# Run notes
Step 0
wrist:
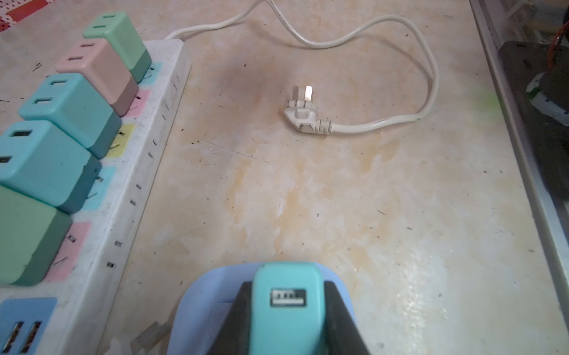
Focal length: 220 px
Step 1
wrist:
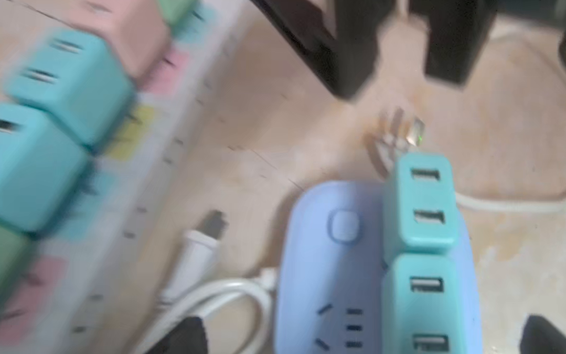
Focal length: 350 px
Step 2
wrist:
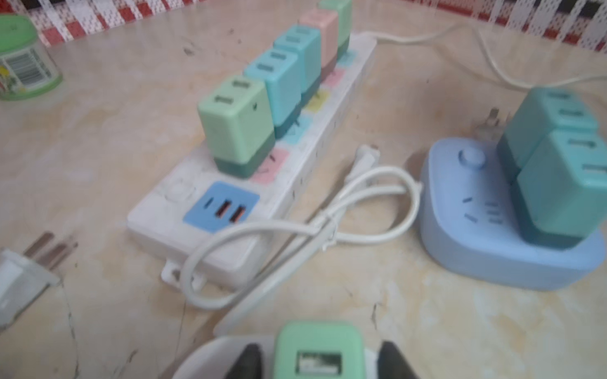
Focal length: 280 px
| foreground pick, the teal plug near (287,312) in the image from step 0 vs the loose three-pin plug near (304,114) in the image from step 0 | the teal plug |
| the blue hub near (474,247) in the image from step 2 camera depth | 151 mm |
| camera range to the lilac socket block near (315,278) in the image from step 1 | 177 mm |
